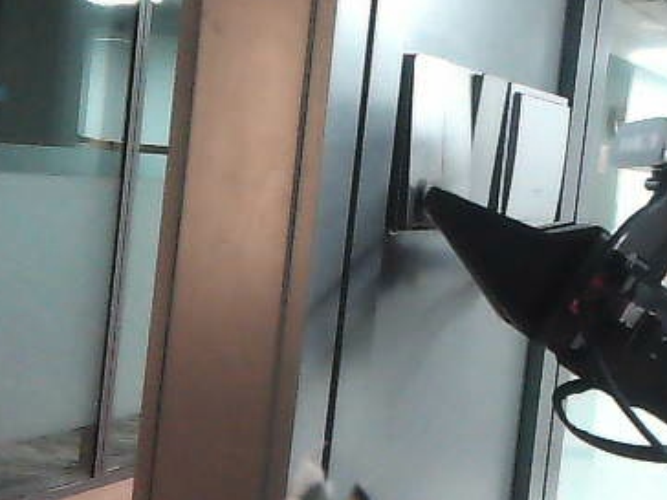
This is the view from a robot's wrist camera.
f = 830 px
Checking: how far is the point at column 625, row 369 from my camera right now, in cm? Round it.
37 centimeters.
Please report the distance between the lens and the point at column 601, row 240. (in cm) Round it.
36 centimeters.
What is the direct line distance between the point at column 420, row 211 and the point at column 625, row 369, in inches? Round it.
5 inches.
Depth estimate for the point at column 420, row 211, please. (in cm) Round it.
37 centimeters.
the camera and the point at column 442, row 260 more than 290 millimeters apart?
Yes.
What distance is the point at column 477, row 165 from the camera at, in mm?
388 millimeters.
